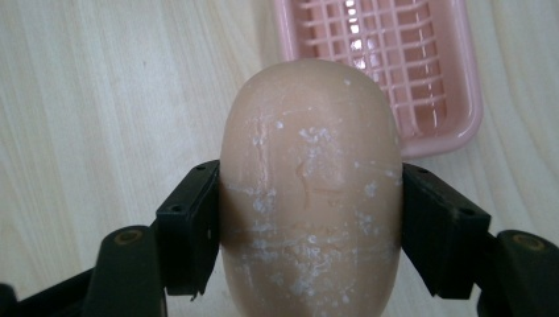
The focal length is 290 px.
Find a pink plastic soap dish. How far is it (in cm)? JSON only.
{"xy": [401, 38], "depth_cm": 13.8}
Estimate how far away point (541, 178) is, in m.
0.154
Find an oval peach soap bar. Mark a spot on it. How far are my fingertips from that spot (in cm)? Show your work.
Where the fingertips would meet: pixel (301, 180), depth ≈ 11.2 cm
Oval peach soap bar: pixel (311, 168), depth ≈ 7.0 cm
Ahead = object depth − fingertip depth = 7.0 − 11.2 = -4.2 cm
Right of the fingertips ≈ -0.1 cm
Down from the fingertips ≈ -0.6 cm
Total distance = √(ahead² + right² + down²) = √((-4.2)² + (-0.1)² + (-0.6)²) = 4.2 cm
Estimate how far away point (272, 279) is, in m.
0.069
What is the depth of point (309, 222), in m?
0.068
